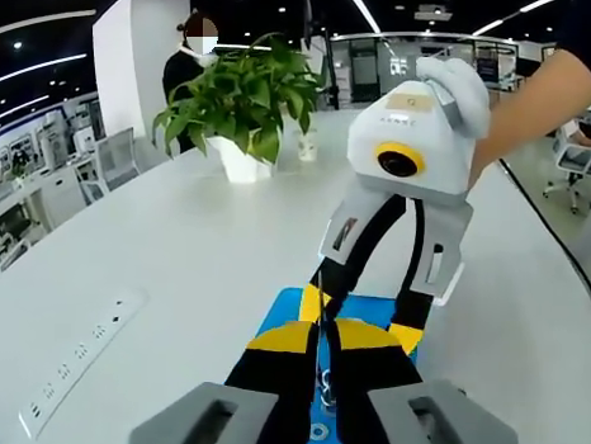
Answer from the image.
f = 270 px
**The surface at (x=350, y=333) vs the surface at (x=526, y=270): is the first one farther from the camera? (Y/N)**
N.

**Need to know if the surface at (x=225, y=270) is further from the camera than the surface at (x=497, y=37). (Y/N)**
N.

**Of the surface at (x=496, y=387) and the surface at (x=278, y=109), which has the smaller depth?**
The surface at (x=496, y=387).

**How far from the camera would you say the surface at (x=293, y=256) is?**
367mm.

**dist the surface at (x=225, y=270) to the surface at (x=526, y=270)?**
406mm.

**I'd like to know the distance between the surface at (x=293, y=256) and the surface at (x=278, y=109).**
335mm.

